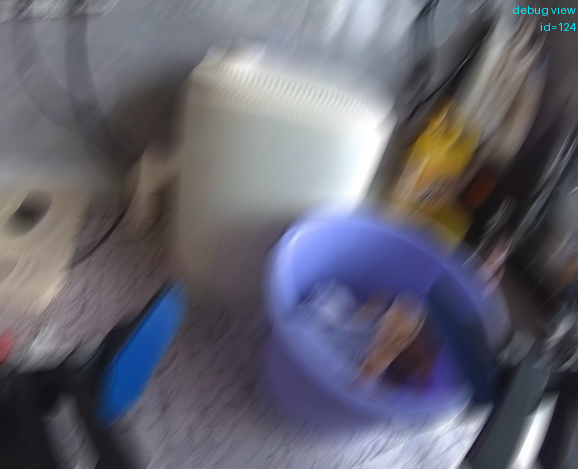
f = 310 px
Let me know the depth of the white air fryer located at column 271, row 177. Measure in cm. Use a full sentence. From the viewpoint of this photo, the white air fryer located at column 271, row 177 is 24.7 centimetres away.
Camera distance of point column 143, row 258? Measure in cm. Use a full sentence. Looking through the camera, point column 143, row 258 is about 37.5 centimetres away.
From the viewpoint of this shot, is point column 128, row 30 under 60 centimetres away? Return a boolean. true
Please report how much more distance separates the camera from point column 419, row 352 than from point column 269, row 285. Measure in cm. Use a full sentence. The camera's distance to point column 419, row 352 is greater than its distance to point column 269, row 285 by 6.1 centimetres.
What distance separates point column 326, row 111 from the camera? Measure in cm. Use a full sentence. In camera coordinates, point column 326, row 111 has a depth of 21.9 centimetres.
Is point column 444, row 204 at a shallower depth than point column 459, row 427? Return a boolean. false
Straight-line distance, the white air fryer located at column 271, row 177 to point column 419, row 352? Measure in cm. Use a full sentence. The estimated distance from point column 419, row 352 to the white air fryer located at column 271, row 177 is 20.7 centimetres.
